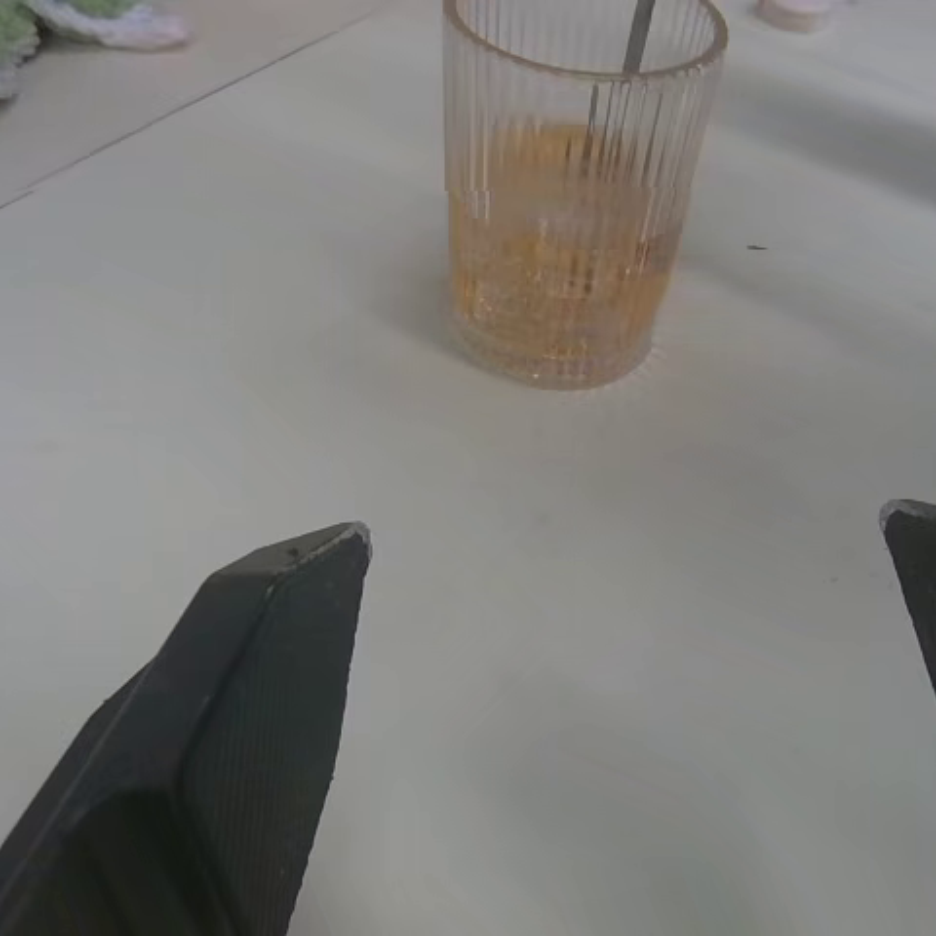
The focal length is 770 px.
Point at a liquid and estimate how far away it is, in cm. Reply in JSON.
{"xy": [564, 258], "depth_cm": 20.2}
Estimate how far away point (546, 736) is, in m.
0.157
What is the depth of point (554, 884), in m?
0.139
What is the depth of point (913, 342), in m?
0.248
